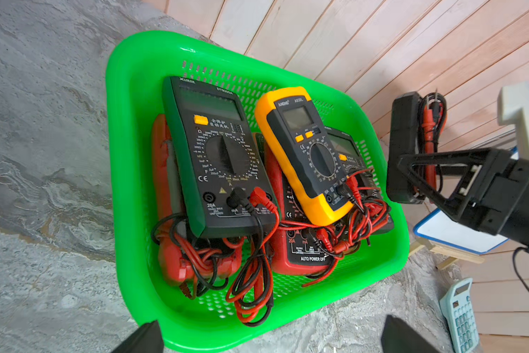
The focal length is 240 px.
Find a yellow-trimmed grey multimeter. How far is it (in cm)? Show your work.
Pixel: (286, 113)
Edges: (273, 91), (338, 219)
Span in the image = sqrt((338 - 273)**2 + (219 - 91)**2) = 144 px
Actual span ~ 13.7 cm
Depth = focal length * actual span / span in the image = 240 * 13.7 / 144 = 22.8 cm
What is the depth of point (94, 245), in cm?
22.1
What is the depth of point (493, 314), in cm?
61.3
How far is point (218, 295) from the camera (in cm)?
23.8
